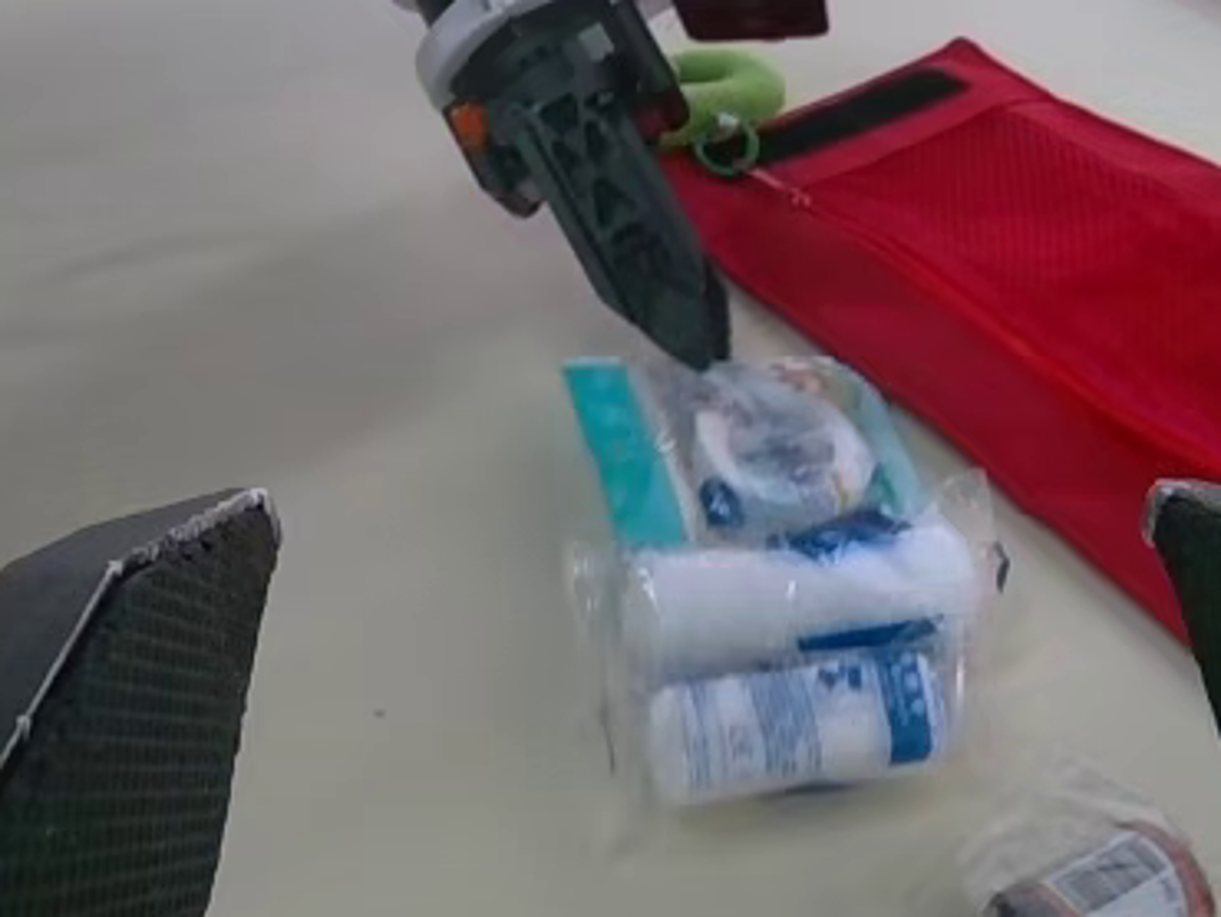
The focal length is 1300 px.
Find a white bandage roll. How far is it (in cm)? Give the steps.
Position in the image: (701, 611)
Edges: (623, 620), (980, 578)
Span in pixels = √((980 - 623)² + (620 - 578)²) = 359 px
Physical span ≈ 9.1 cm
Distance = focal length · physical span / span in pixels = 1300 · 9.1 / 359 = 33.0 cm
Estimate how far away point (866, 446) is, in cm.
35.4
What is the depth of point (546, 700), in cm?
31.3
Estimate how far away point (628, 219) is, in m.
0.348
